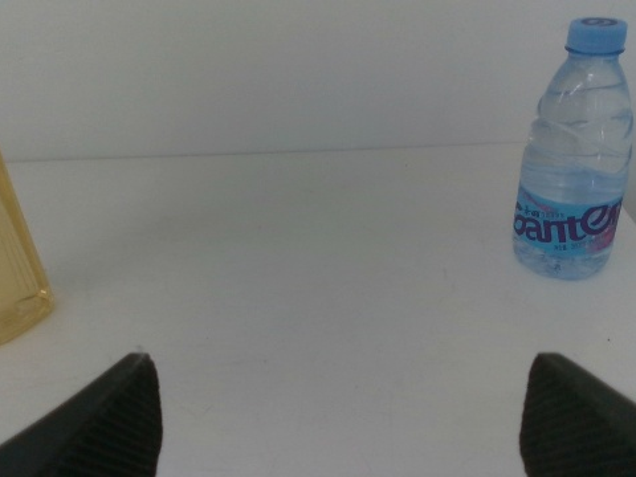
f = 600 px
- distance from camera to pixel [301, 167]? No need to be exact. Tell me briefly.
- Somewhere near 594 mm.
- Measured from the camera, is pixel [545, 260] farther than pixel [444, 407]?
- yes
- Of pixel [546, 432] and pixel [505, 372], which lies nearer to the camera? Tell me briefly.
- Pixel [546, 432], by the look of it.
